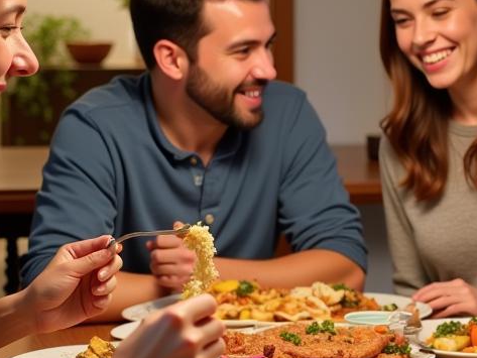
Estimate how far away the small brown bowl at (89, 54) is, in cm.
840.6
